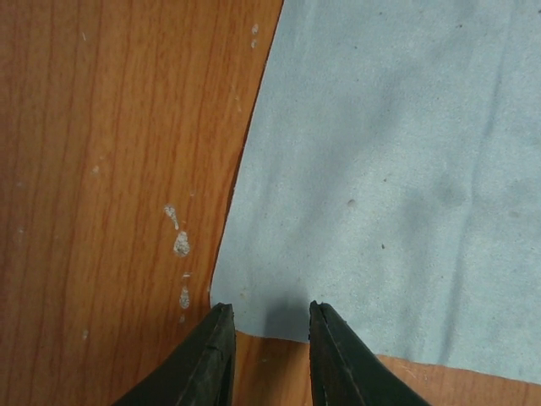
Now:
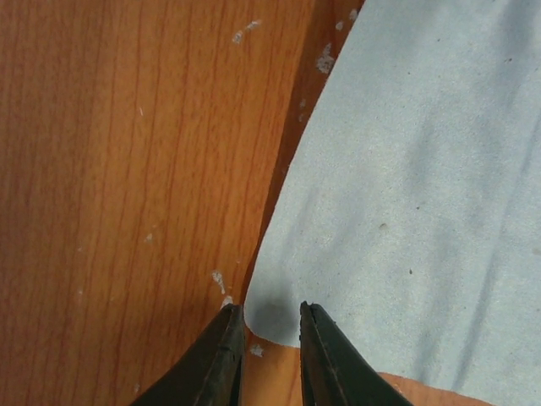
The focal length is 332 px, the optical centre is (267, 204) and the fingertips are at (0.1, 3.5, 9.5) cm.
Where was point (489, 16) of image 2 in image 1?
out of view
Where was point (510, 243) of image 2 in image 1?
[485, 207]
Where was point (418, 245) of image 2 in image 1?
[388, 218]
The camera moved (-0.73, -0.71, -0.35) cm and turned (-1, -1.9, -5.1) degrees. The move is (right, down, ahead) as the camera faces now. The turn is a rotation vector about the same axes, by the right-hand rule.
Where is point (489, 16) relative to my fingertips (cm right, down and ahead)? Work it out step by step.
Same point in image 1: out of view, so can't triangulate
Estimated depth ≈ 10.4 cm
Right of the camera ≈ 7.1 cm
Down from the camera ≈ -6.0 cm
Offset = (right, down, depth) - fingertips = (7.1, -6.0, 10.4) - (0.1, 3.5, 9.5) = (7.0, -9.5, 0.9) cm
Between the fingers? no
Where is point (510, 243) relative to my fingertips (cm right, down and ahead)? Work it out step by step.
Same point in image 1: (485, 207)
Lens distortion: small
With the camera's turn undone = (485, 207) rotated by (1, 1.9, 5.1) degrees = (500, 222)
Disparity in y = 222 - 243 = -21 px
Pixels from centre = 222 - 204 = 18 px
Depth = (focal length · move down - pixels from centre · move ahead) / disparity = (332 · (-0.71) - 18 · (-0.35)) / (-21) = (-235.72 - (-6.3)) / (-21) = -229.42 / (-21) = 10.9 cm
Right of the camera = (x - centre x) · depth / focal length = (510 - 267) · 10.9 / 332 = 8.0 cm
Down from the camera = (y - centre y) · depth / focal length = (243 - 204) · 10.9 / 332 = 1.3 cm
Offset = (right, down, depth) - fingertips = (8.0, 1.3, 10.9) - (0.1, 3.5, 9.5) = (7.9, -2.2, 1.4) cm
Between the fingers? no
